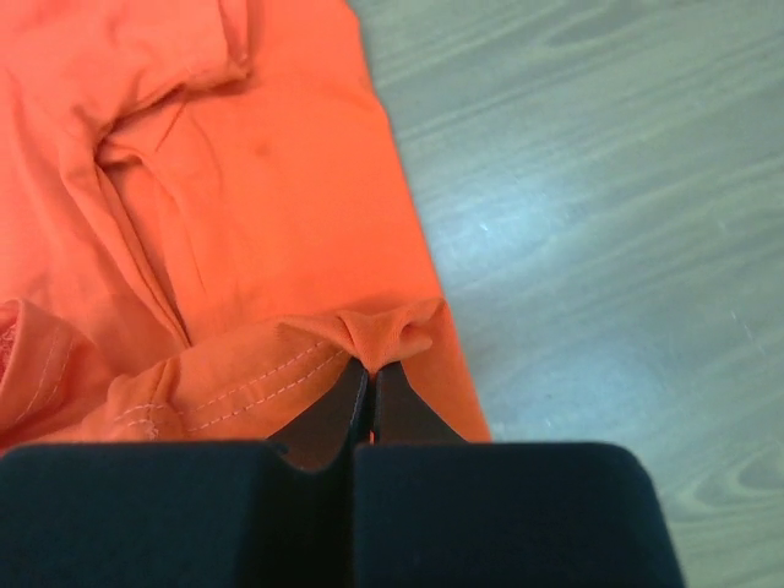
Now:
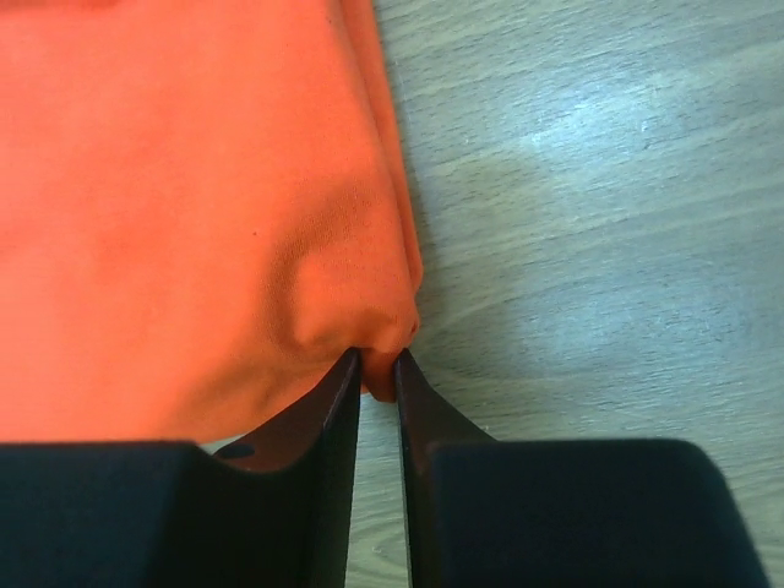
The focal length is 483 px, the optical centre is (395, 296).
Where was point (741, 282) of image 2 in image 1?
[669, 327]
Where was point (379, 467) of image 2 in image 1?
hidden
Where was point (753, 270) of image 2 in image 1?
[673, 319]
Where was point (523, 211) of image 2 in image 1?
[529, 303]
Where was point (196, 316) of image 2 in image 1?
hidden
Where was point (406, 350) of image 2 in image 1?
on the gripper
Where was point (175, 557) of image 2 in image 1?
on the gripper
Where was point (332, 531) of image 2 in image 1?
on the gripper
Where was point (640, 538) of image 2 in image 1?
on the gripper
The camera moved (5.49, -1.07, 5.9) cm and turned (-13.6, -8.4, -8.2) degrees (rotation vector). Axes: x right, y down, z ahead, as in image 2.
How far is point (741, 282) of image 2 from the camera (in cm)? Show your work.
In image 1: (669, 327)
Lens distortion: small
With the camera's turn undone = (669, 327) rotated by (13.6, 8.4, 8.2) degrees = (773, 258)
Shift in x = 773 - 741 = 32 px
Pixels from centre = 773 - 395 = 378 px
Depth = (focal length * move right - pixels from centre * move ahead) / shift = (483 * 5.49 - 378 * 5.9) / 32 = (2651.67 - 2230.2) / 32 = 421.47 / 32 = 13.2 cm
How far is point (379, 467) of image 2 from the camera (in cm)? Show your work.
In image 1: hidden, so can't triangulate
Depth by eye ~ 16.3 cm
